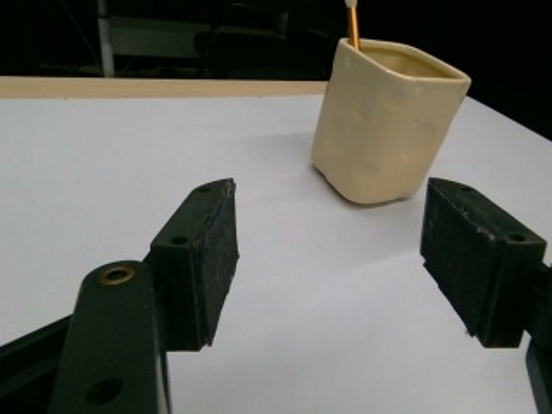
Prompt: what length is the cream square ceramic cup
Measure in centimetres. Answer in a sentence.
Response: At its longest, the cream square ceramic cup measures roughly 13.7cm.

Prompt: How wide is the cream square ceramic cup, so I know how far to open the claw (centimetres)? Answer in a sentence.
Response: The cream square ceramic cup is approximately 9.7cm in width.

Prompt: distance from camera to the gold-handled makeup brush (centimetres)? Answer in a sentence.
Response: The distance from the camera to the gold-handled makeup brush is 28.0cm.

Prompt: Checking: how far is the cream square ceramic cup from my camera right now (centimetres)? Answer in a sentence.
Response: The depth of the cream square ceramic cup is 24.0cm.

